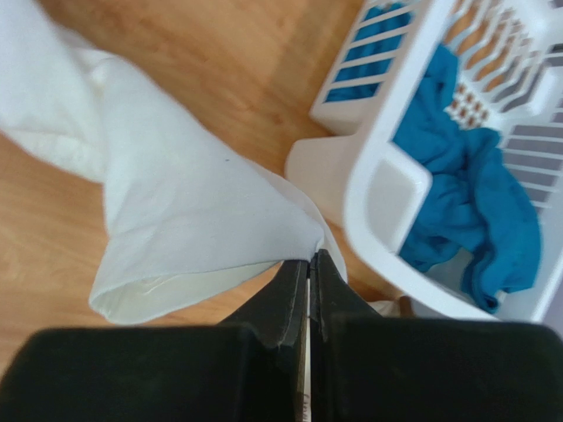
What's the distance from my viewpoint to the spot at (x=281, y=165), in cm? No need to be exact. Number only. 36
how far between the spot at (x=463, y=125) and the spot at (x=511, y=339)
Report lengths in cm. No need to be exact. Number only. 48
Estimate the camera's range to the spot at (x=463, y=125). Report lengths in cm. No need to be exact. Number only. 45
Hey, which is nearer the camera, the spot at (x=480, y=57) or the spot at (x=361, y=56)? spot at (x=361, y=56)
